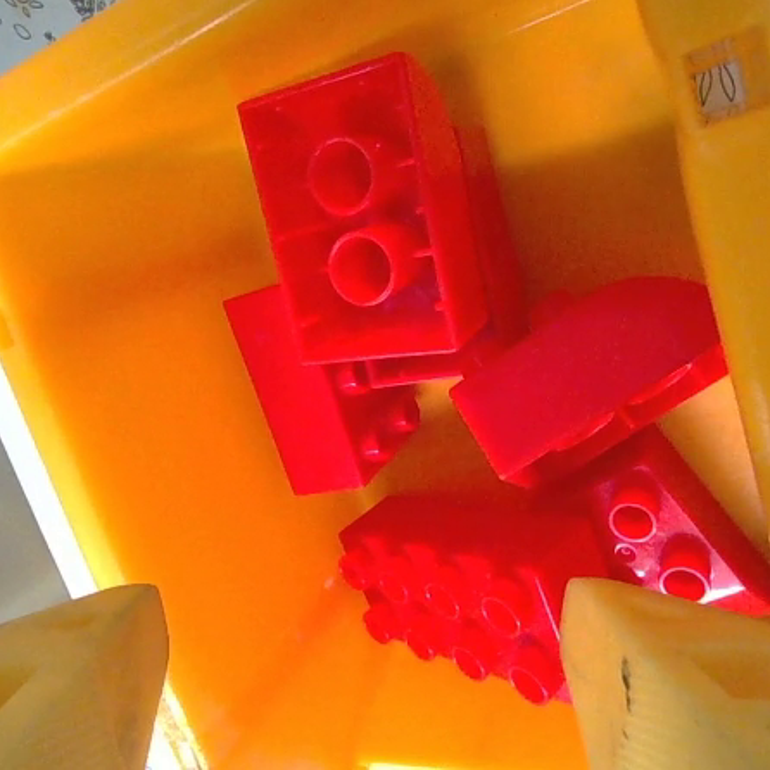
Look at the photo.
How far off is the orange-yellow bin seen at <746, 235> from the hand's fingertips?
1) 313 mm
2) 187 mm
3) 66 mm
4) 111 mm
3
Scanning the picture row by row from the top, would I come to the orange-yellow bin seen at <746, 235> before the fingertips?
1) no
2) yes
2
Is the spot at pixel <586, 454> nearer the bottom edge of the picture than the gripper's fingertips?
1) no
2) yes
1
